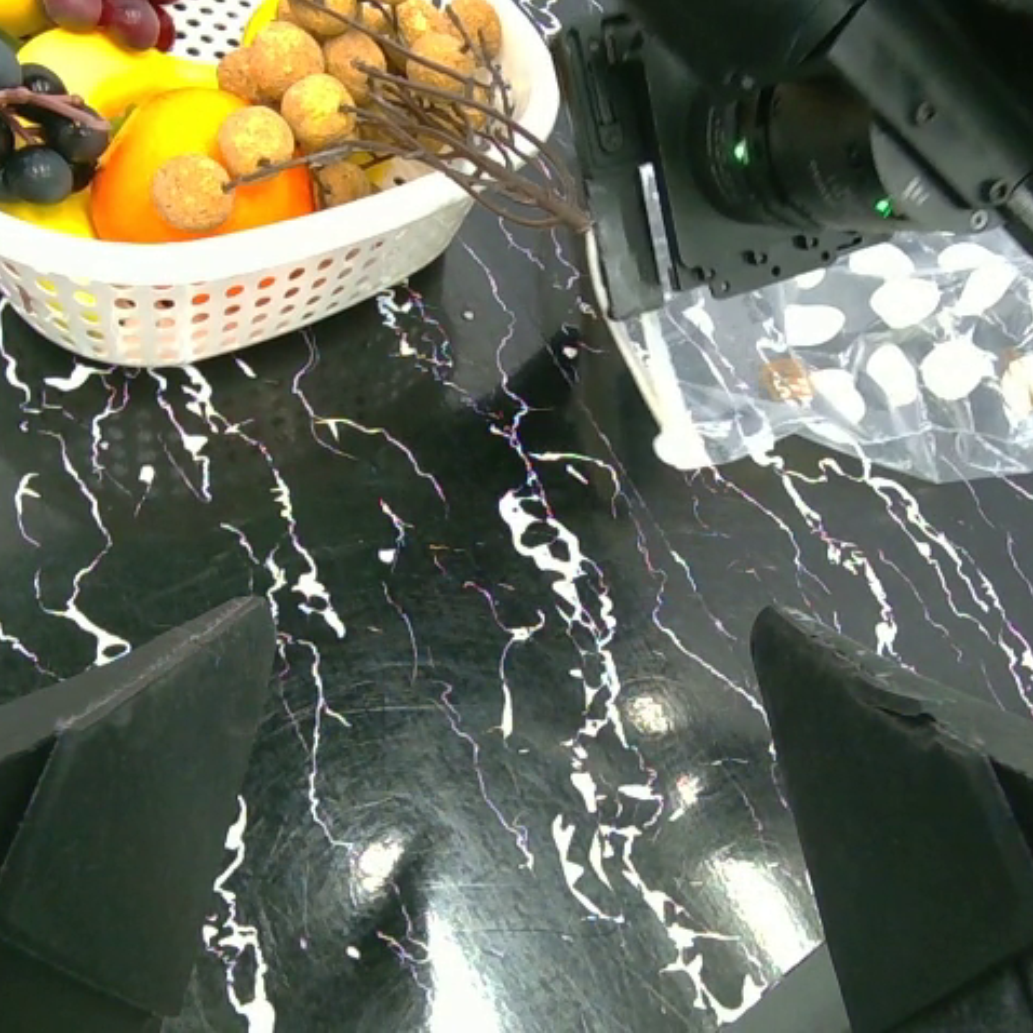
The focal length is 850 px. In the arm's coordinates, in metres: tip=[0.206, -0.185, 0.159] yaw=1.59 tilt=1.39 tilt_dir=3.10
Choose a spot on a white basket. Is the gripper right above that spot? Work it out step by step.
White basket: pixel (197, 299)
Going straight down, the gripper lands at: (379, 796)
Error right in the image ≈ -0.080 m
Error up in the image ≈ 0.136 m
Image right, in the arm's axes = (cos(yaw), sin(yaw)) = (cos(1.59), sin(1.59)) = (-0.019, 1.000)
Image up, in the arm's axes = (-sin(yaw), cos(yaw)) = (-1.000, -0.019)
Move = error right · image right + error up · image up = -0.080 · (-0.019, 1.000) + 0.136 · (-1.000, -0.019) = (-0.134, -0.083) m
New position = tip + move = (0.206, -0.185) + (-0.134, -0.083) = (0.072, -0.268) m
Distance to move = √((-0.134)² + (-0.083)²) = 0.158 m
Lined up (within 0.02 m)? 0.158 ≥ 0.02, so no
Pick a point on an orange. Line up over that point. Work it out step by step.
Orange: pixel (178, 124)
Going straight down, the gripper lands at: (379, 796)
Error right in the image ≈ -0.096 m
Error up in the image ≈ 0.190 m
Image right, in the arm's axes = (cos(yaw), sin(yaw)) = (cos(1.59), sin(1.59)) = (-0.019, 1.000)
Image up, in the arm's axes = (-sin(yaw), cos(yaw)) = (-1.000, -0.019)
Move = error right · image right + error up · image up = -0.096 · (-0.019, 1.000) + 0.190 · (-1.000, -0.019) = (-0.188, -0.100) m
New position = tip + move = (0.206, -0.185) + (-0.188, -0.100) = (0.018, -0.285) m
Distance to move = √((-0.188)² + (-0.100)²) = 0.213 m
Lined up already (within 0.02 m)? 0.213 ≥ 0.02, so no
